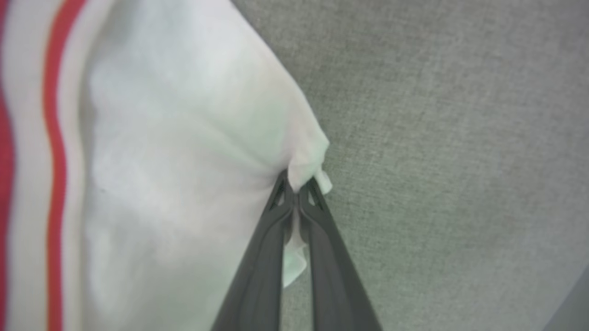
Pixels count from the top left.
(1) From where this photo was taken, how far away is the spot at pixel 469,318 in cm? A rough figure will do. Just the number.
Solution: 13
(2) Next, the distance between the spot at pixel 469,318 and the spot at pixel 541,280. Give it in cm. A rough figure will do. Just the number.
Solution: 5
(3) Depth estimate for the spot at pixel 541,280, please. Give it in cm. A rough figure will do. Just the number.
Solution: 12
